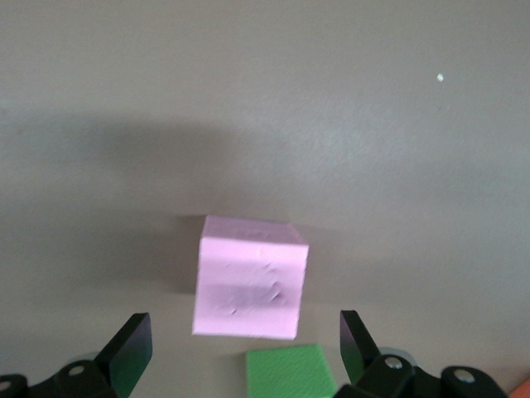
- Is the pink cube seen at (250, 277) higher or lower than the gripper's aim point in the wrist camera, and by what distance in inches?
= 0.4 up
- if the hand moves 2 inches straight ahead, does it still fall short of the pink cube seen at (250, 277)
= no
